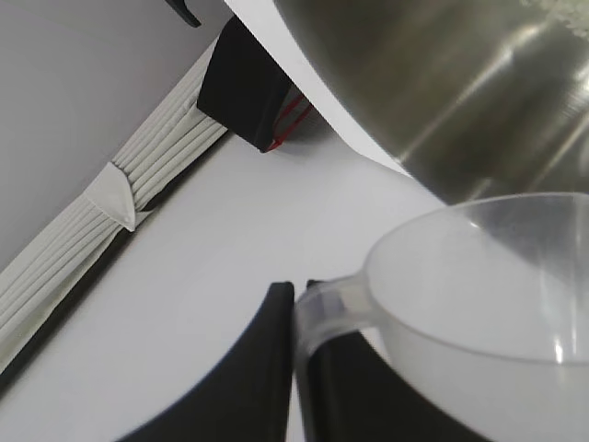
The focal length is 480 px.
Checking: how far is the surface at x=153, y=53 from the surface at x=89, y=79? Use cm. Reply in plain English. Around 12.2 centimeters.
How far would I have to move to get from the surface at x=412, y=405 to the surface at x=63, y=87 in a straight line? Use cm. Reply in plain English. It comes to 90.9 centimeters.
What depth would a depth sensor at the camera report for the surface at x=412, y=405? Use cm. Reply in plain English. Around 7.1 centimeters.
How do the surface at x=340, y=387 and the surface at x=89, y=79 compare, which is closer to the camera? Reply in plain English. The surface at x=340, y=387 sits closer.
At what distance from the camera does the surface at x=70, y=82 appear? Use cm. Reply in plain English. About 83.5 centimeters.
